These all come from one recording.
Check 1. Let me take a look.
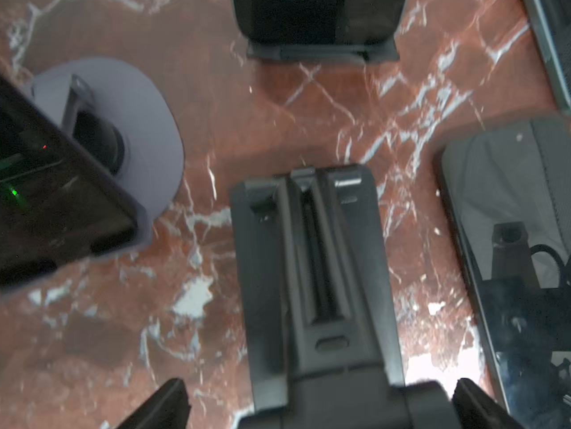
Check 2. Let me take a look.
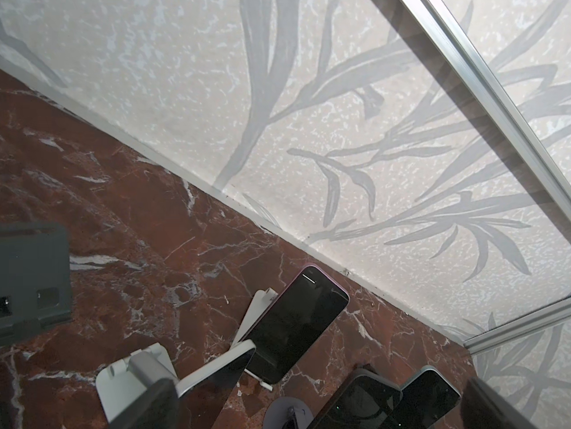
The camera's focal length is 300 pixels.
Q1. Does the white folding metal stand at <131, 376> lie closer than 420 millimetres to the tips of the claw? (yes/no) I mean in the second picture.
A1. Yes

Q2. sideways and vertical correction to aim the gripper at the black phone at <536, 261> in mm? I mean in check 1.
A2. 110 right; 5 up

